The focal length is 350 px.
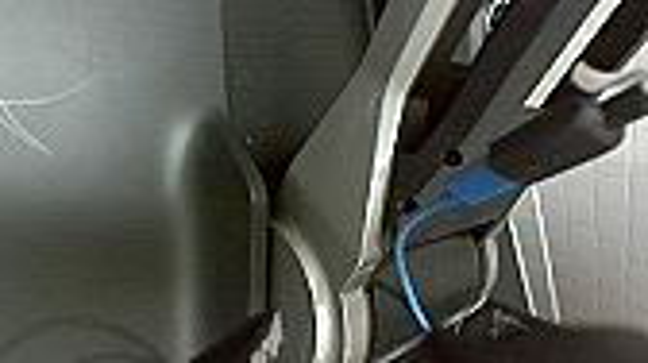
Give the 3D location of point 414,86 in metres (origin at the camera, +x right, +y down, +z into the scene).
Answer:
(0.044, -0.049, 0.162)

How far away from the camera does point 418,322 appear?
20.8cm

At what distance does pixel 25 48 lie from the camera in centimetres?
16.2

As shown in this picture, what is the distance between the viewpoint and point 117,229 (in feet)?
0.621

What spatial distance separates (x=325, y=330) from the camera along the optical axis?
17.8 cm

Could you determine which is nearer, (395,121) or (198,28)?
(395,121)

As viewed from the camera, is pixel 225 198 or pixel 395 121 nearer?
pixel 395 121

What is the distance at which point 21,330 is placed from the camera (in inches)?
6.55

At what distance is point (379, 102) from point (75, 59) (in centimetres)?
15.4

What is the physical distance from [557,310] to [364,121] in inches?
76.52

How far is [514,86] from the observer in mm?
135

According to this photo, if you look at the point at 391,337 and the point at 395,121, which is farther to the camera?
the point at 391,337

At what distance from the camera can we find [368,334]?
0.182 meters

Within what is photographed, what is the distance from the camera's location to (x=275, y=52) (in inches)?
11.16

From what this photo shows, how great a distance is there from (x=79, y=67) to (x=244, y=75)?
4.54 inches

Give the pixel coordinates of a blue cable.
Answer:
(403, 252)

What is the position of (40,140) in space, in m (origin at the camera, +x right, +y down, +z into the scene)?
(-0.136, -0.024, 0.167)

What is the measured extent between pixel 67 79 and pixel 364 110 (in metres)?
0.149
